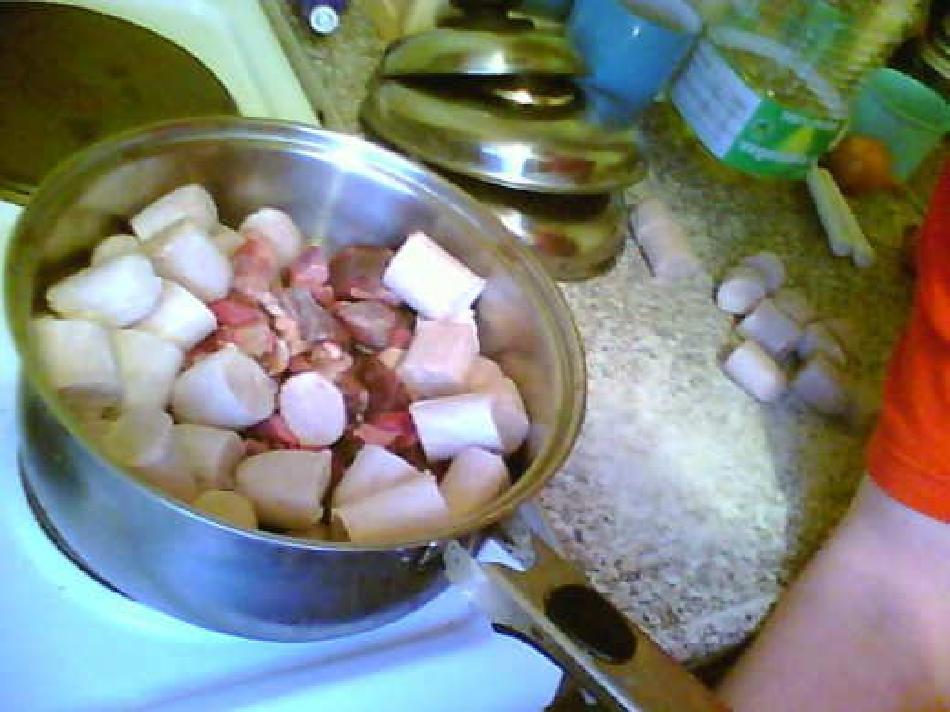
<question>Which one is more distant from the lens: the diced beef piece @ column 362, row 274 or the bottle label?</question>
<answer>The bottle label</answer>
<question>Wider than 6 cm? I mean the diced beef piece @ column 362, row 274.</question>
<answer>No</answer>
